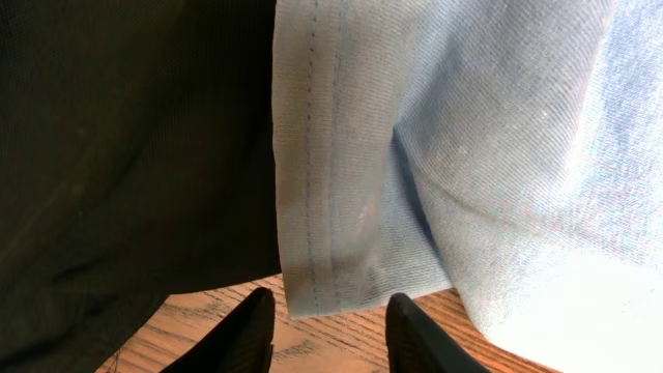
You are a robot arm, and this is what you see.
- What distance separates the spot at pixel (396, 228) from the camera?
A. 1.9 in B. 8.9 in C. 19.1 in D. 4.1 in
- D
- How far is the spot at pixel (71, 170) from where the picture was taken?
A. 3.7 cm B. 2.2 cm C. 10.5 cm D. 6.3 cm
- C
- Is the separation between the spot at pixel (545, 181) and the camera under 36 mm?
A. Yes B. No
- B
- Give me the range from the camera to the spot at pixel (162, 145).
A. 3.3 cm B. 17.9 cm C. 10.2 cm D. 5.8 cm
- C
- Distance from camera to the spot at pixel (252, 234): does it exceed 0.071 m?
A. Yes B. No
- A
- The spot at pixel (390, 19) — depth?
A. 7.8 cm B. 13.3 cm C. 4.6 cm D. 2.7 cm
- A
